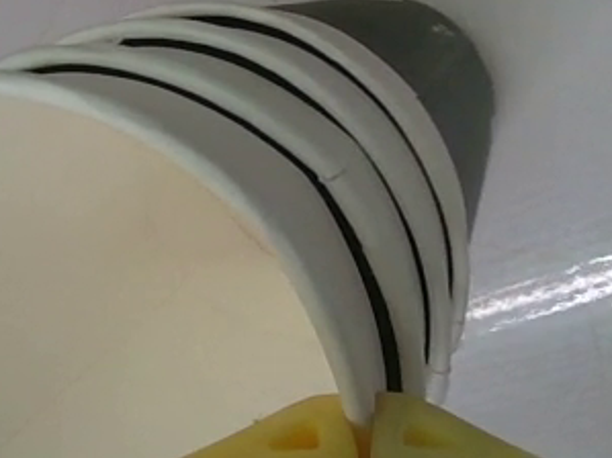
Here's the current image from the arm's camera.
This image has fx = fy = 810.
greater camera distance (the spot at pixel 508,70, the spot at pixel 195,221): the spot at pixel 508,70
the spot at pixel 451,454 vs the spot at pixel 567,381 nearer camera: the spot at pixel 451,454
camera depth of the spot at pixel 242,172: 8 centimeters
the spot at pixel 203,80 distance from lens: 9 centimeters
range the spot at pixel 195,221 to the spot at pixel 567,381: 15 centimeters
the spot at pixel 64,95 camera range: 8 centimeters
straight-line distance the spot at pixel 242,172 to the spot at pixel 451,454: 3 centimeters
